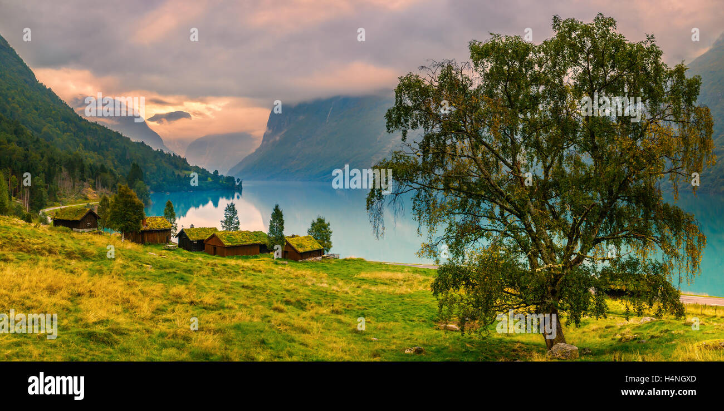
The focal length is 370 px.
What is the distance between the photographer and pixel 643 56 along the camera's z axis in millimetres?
15562

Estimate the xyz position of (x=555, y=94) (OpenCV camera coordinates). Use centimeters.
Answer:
(926, -533, 1767)

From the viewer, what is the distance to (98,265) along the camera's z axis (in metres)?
26.9

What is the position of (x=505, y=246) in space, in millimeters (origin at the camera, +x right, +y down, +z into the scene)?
(6654, 1905, 17078)

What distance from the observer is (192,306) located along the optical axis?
22688mm

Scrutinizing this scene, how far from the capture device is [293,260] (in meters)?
71.1

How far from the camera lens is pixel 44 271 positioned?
883 inches

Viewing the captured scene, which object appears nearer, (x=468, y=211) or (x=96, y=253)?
(x=468, y=211)

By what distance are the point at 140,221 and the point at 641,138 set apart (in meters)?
70.3

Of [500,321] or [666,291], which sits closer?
[666,291]

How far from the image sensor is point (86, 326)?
1595cm

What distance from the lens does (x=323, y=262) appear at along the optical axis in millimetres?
70125

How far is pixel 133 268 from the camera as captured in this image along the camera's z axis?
2834 centimetres

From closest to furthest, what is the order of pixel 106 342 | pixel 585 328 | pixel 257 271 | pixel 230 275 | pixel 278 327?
pixel 106 342 < pixel 278 327 < pixel 585 328 < pixel 230 275 < pixel 257 271

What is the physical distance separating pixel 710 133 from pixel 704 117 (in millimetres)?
829

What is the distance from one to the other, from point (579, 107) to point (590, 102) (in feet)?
1.45

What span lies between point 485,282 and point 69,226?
91026 millimetres

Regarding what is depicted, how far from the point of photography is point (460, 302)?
1886 cm

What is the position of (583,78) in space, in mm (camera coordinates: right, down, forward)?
(10214, -5884, 17047)

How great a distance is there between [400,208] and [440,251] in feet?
11.7

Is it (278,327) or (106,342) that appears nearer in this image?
(106,342)

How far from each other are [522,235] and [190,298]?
20.2 metres

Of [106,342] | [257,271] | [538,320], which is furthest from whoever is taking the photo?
[257,271]
